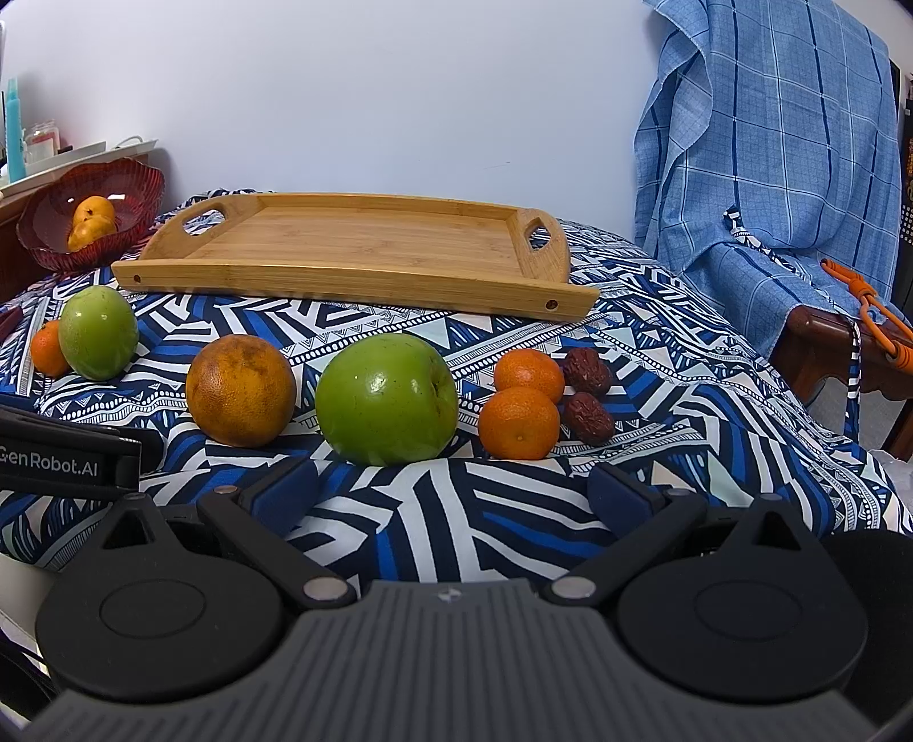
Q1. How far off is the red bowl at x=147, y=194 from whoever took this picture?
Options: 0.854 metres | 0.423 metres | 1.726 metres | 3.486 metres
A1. 0.423 metres

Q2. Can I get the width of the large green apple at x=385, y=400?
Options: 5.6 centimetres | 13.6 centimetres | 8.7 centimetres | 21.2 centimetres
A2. 5.6 centimetres

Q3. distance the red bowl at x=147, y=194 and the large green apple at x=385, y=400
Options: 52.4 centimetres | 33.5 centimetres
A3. 52.4 centimetres

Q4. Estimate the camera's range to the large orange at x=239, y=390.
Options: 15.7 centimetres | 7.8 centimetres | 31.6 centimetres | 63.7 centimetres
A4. 15.7 centimetres

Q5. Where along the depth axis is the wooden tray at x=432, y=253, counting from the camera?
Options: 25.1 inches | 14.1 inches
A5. 14.1 inches

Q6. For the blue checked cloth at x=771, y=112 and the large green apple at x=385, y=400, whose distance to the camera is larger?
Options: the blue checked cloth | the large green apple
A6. the blue checked cloth

